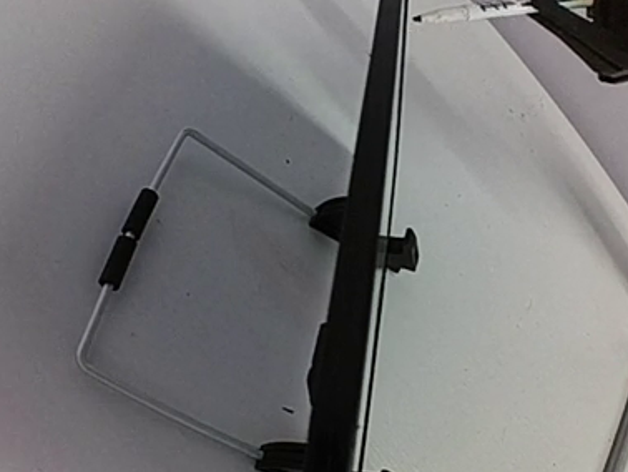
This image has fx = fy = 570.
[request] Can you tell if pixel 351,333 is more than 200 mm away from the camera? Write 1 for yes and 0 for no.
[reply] 0
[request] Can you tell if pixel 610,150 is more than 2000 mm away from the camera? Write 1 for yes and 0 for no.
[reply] 0
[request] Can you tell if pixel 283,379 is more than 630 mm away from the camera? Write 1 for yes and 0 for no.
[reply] 0
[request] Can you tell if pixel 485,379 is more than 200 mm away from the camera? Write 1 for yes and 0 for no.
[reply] 1
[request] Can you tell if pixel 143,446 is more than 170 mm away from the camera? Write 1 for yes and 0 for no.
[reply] 1
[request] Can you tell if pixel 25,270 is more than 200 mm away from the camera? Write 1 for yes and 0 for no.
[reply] 1
